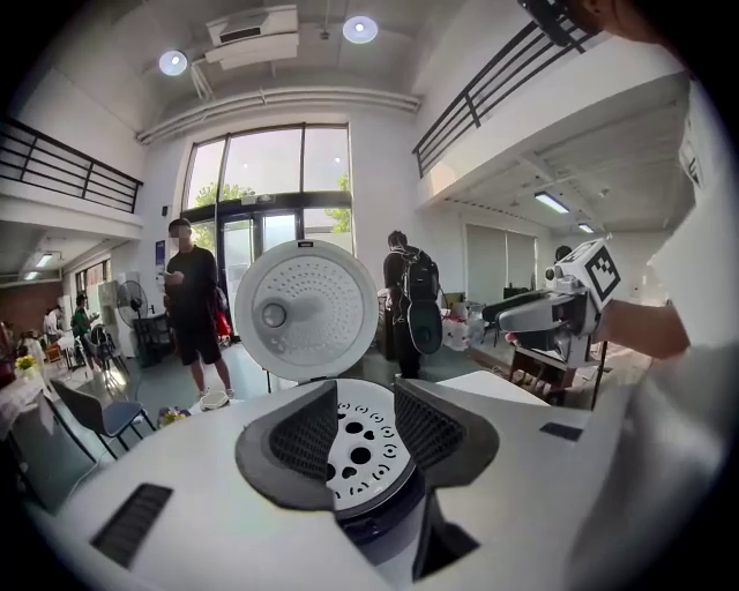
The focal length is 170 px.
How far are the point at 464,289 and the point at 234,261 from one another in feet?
15.076

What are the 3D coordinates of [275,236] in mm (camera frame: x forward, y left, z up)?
(2873, 1599, 1083)

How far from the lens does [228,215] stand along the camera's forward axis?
8.468 ft

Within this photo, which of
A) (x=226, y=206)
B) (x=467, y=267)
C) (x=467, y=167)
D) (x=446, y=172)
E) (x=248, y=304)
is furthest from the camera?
(x=467, y=267)

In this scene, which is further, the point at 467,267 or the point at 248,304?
the point at 467,267

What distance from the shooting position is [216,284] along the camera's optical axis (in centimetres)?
125.6

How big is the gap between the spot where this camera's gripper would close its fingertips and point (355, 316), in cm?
24.0

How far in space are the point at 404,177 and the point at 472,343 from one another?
133.89 inches

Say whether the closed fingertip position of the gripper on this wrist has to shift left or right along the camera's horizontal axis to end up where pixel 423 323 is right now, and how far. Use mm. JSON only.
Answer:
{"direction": "right", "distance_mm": 551}

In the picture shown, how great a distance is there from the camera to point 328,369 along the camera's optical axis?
1.053 feet

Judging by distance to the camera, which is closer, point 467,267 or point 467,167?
point 467,167

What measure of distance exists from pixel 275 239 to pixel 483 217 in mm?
4443

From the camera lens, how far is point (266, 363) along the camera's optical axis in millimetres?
285

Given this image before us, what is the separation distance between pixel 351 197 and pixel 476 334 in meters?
3.406

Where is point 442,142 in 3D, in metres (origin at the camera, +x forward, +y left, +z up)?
(2.103, -1.258, 2.447)

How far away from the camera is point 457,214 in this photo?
3.203m

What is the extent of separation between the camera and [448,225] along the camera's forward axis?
3189 mm

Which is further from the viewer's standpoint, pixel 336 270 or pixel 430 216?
pixel 430 216

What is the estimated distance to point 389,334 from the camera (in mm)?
2235

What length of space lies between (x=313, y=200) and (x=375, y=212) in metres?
1.163

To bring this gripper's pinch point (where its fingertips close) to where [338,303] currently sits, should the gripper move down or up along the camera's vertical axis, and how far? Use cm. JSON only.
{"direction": "up", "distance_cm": 3.9}

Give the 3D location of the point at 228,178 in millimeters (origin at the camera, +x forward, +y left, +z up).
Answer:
(2525, 2676, 2322)

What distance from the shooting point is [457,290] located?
11.087 ft

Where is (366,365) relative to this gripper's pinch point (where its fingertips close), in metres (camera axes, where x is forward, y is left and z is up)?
(2.058, -0.028, -0.852)

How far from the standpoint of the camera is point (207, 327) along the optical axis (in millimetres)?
1193

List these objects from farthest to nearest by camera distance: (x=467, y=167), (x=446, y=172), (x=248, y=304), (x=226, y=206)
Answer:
(x=226, y=206)
(x=446, y=172)
(x=467, y=167)
(x=248, y=304)

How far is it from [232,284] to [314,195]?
2235 mm
